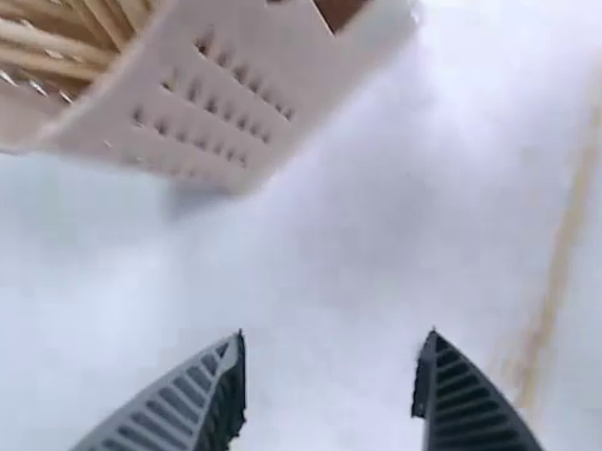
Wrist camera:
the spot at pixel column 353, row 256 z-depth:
267 mm
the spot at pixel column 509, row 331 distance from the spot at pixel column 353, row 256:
75 mm
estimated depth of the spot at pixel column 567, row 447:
256 mm
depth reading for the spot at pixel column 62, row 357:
305 mm
